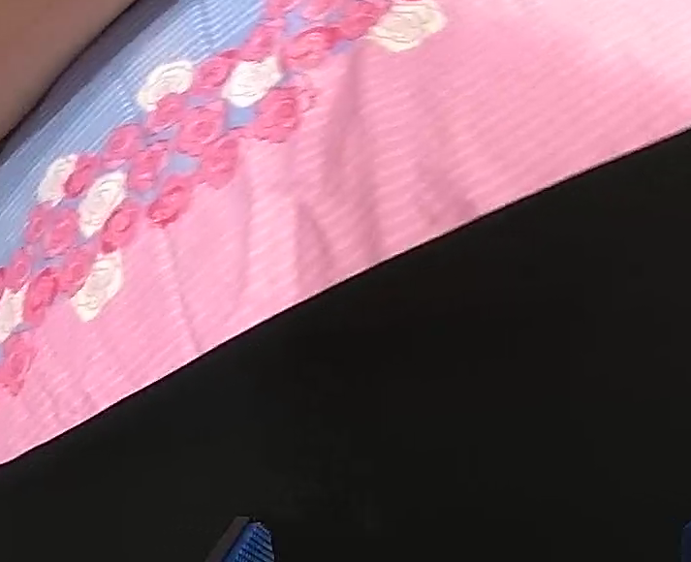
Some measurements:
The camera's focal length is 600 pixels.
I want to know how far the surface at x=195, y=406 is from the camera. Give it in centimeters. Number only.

20.7

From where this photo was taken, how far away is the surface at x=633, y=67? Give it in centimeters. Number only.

19.2

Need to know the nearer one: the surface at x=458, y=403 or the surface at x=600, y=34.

surface at x=458, y=403

